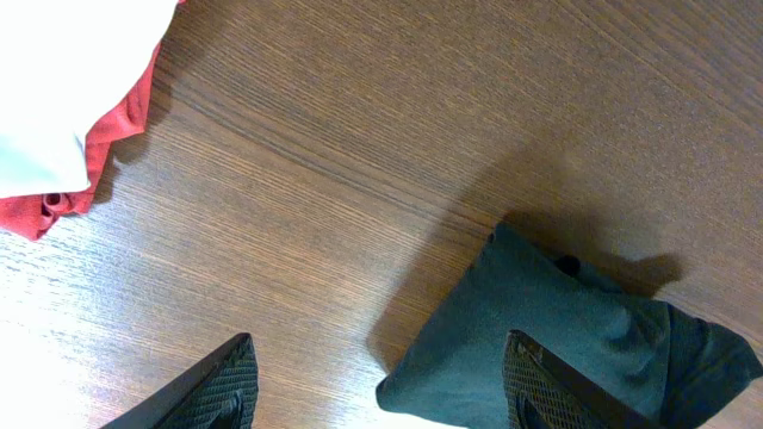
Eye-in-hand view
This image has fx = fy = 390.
Prompt: Because of the navy garment at (665, 359), which side of the frame is the safe lane, left or right?
A. right
B. left
Response: B. left

Prompt: If the white cloth at (78, 43) slid sideways at a constant speed, which way, right or left, would get it out of the photo later?
A. right
B. left
Response: A. right

